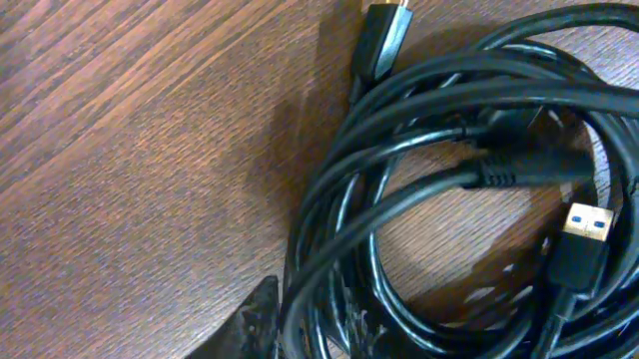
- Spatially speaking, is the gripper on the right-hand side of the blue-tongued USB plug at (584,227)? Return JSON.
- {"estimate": false}
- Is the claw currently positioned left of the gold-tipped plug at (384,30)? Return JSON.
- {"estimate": true}
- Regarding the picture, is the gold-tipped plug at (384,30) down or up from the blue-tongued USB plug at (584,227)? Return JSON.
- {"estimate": "up"}
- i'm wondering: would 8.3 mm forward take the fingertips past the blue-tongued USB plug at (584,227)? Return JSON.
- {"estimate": false}
